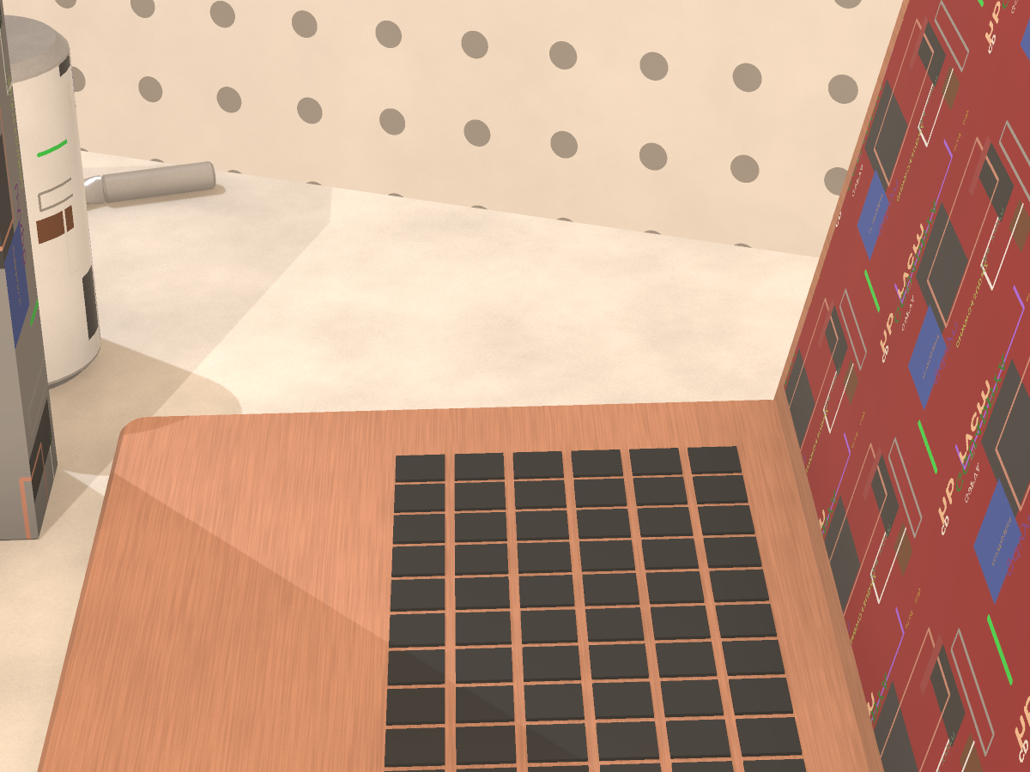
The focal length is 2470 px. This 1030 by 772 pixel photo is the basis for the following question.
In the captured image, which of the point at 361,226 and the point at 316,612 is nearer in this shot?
the point at 316,612

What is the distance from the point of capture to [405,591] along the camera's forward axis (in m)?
0.732

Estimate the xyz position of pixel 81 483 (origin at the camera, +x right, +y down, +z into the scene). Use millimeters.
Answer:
(-144, 32, 819)

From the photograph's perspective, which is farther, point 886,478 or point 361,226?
point 361,226

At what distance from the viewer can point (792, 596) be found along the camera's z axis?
72.7cm

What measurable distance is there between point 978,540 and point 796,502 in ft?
0.583

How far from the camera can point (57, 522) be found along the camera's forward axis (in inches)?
31.36

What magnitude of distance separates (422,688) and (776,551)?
0.416 ft

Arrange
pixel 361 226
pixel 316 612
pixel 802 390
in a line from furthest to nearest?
pixel 361 226, pixel 802 390, pixel 316 612

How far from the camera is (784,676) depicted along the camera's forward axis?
2.267 feet

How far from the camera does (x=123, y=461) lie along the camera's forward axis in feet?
2.647

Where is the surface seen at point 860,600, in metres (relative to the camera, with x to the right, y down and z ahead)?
(0.096, 0.060, 0.688)

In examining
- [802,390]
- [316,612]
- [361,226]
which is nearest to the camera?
[316,612]

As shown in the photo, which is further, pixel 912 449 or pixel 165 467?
pixel 165 467

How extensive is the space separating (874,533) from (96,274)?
391 millimetres

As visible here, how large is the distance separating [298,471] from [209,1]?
1.970ft

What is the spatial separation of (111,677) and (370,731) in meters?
0.079

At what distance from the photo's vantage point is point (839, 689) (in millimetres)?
685

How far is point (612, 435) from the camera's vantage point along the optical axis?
0.817 m

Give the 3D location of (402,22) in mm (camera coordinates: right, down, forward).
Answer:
(-59, -191, 1303)

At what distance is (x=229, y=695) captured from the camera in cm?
68.8

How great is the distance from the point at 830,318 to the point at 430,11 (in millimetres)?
559

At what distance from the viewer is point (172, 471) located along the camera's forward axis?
0.801 meters
